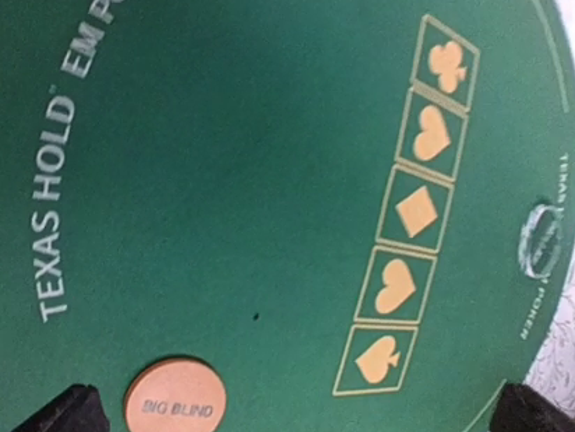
[INFO] the orange disc seen at <173, 407> distance to camera: 8.0 in
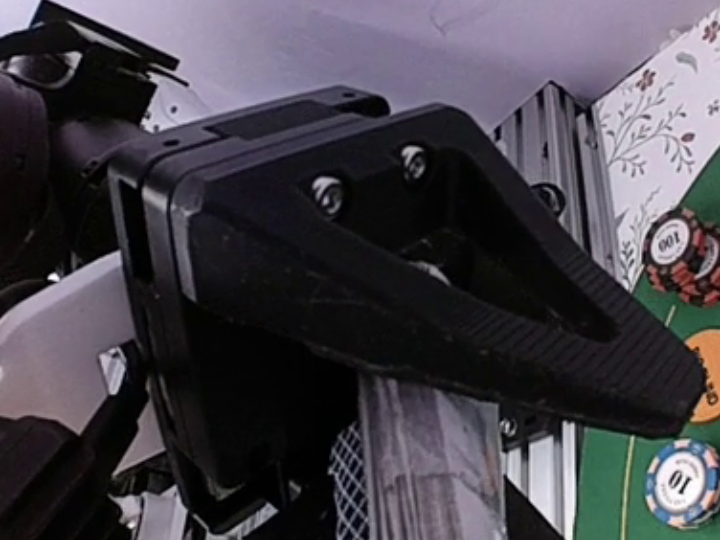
[INFO] point <282, 506> distance to camera: 5.8 in
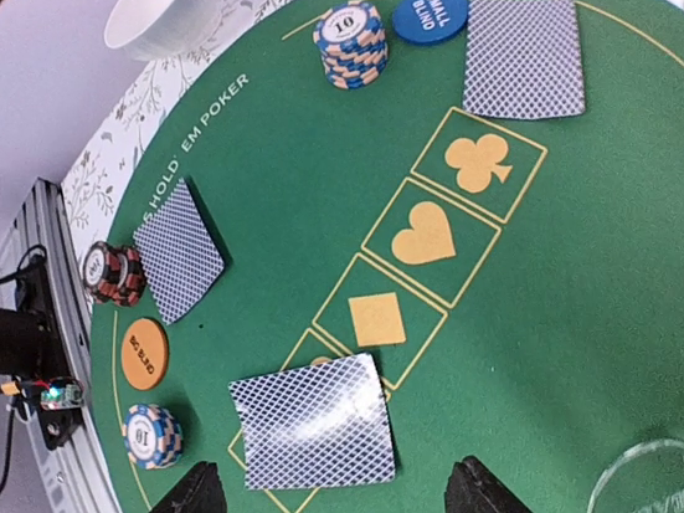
[INFO] the face-down card seen at <313, 422> distance to camera: 7.8 in
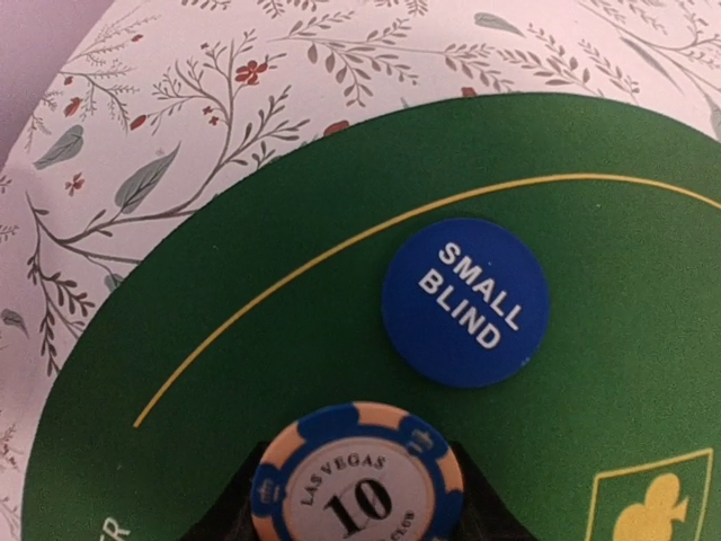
[INFO] the blue SMALL BLIND disc seen at <464, 302> distance to camera: 4.0 in
